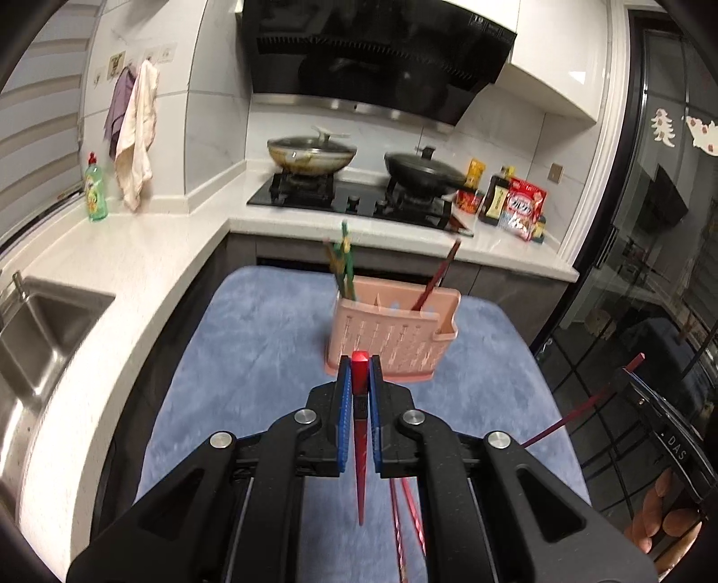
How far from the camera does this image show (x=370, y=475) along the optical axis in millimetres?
293

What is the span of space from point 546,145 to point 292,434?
5.228 ft

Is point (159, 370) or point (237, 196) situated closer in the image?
point (159, 370)

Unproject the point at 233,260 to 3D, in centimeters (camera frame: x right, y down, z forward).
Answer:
(-37.7, -9.2, 76.2)

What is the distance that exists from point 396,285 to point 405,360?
4.48 inches

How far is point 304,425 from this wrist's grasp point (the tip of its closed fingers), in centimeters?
6.3

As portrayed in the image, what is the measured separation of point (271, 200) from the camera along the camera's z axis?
80.1 centimetres

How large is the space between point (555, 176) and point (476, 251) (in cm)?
75.5

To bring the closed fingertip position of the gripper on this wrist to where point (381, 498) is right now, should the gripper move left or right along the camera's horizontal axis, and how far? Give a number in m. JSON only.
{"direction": "right", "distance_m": 0.027}

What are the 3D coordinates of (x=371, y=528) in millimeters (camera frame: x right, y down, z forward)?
(14, 276, 234)

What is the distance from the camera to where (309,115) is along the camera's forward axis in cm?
100.8

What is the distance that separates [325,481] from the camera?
276 mm

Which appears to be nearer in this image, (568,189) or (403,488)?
(403,488)

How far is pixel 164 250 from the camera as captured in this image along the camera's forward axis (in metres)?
0.49

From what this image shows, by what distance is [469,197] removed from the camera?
3.659ft

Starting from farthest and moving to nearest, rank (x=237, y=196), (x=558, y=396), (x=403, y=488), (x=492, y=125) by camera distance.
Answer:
1. (x=558, y=396)
2. (x=492, y=125)
3. (x=237, y=196)
4. (x=403, y=488)

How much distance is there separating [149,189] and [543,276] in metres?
1.38

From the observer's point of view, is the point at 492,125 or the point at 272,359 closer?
the point at 272,359

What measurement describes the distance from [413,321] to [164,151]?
0.75 m

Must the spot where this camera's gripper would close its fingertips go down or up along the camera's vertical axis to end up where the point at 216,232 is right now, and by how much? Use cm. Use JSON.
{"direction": "up", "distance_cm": 18.1}

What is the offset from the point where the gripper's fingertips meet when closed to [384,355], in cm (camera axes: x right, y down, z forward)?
(3.7, 5.8, 26.3)

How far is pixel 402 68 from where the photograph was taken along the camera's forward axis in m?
0.77

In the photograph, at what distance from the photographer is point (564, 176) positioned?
0.94m

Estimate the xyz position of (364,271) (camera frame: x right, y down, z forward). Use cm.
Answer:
(1.5, -6.1, 82.8)

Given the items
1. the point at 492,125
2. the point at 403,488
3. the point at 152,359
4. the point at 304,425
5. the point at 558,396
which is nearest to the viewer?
the point at 304,425

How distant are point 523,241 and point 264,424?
116.6 centimetres

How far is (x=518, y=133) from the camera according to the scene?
1.08 meters
